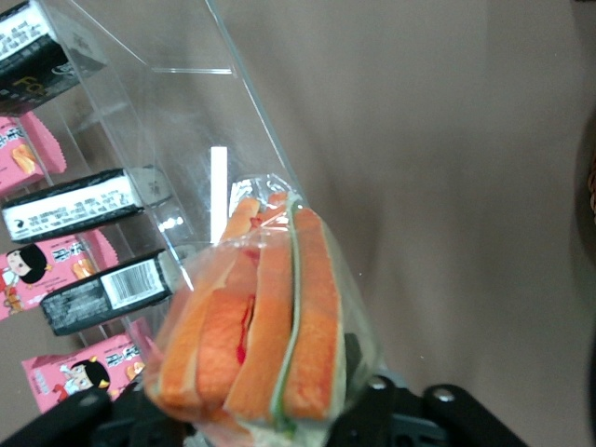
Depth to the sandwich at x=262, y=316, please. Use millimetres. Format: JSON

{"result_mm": 106}

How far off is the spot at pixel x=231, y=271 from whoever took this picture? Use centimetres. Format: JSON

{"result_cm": 12.2}

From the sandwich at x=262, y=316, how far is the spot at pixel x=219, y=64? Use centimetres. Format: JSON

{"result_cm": 28.1}

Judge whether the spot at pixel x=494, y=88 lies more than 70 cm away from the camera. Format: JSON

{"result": false}

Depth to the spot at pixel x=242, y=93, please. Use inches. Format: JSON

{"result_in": 12.7}

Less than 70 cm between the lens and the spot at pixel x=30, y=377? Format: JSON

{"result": true}

